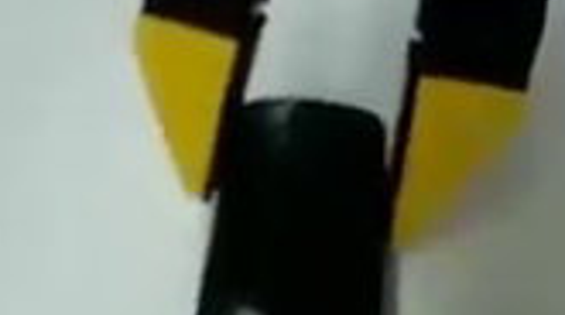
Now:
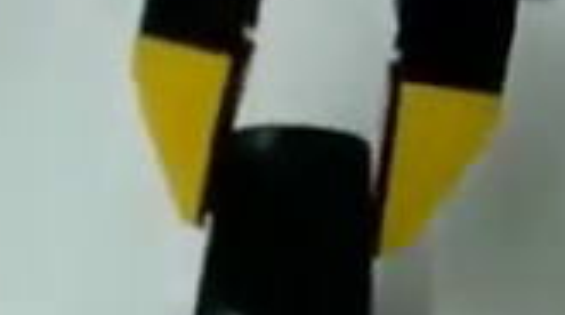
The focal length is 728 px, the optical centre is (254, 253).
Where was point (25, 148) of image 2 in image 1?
out of view
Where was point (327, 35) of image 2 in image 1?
out of view
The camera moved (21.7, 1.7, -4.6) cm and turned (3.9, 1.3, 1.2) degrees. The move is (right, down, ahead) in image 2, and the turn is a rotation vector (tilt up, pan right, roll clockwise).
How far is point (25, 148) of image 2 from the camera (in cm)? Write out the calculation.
Same point in image 1: out of view, so can't triangulate
Depth ≈ 24.0 cm
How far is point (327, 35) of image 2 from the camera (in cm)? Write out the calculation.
Same point in image 1: out of view, so can't triangulate
Depth ≈ 27.3 cm
